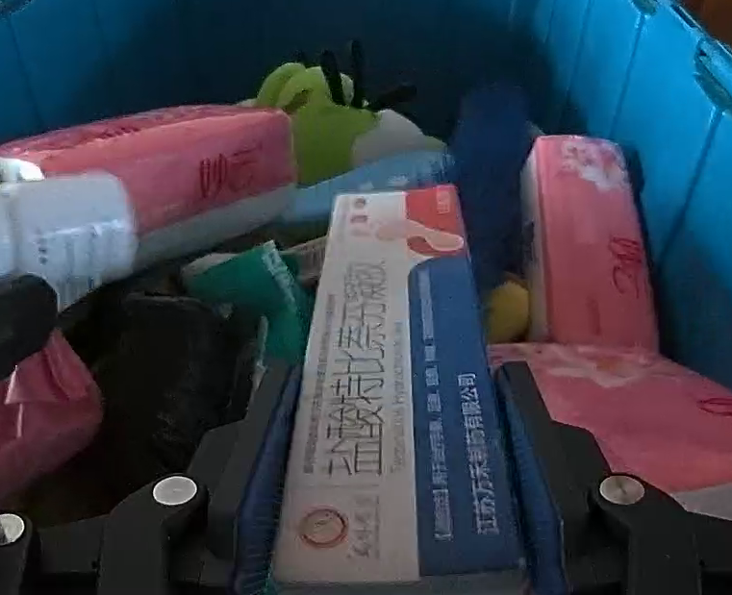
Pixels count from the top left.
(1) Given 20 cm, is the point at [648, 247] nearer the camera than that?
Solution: no
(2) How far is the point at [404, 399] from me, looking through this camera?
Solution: 10.7 cm
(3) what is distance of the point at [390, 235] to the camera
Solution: 15.4 cm
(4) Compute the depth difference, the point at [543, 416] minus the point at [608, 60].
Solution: -20.7 cm
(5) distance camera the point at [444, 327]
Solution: 11.6 cm
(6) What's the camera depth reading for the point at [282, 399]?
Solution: 10.8 cm
